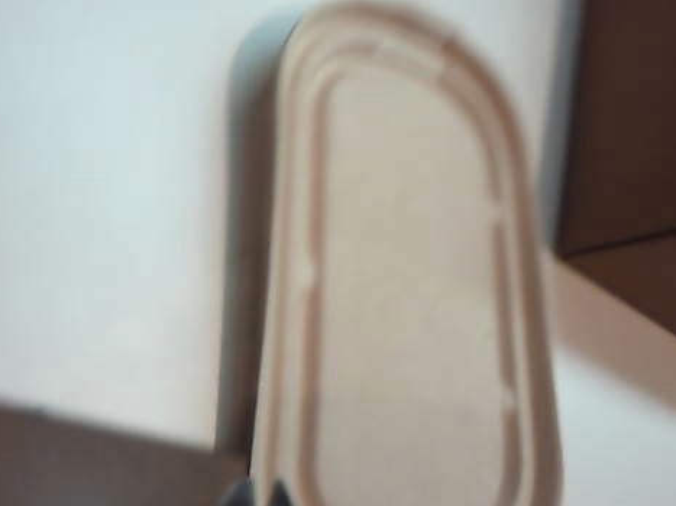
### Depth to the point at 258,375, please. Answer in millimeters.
185 mm

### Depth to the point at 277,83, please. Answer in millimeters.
204 mm

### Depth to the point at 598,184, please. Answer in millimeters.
283 mm

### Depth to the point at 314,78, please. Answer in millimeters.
218 mm

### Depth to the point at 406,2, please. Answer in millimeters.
253 mm

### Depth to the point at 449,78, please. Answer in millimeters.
257 mm

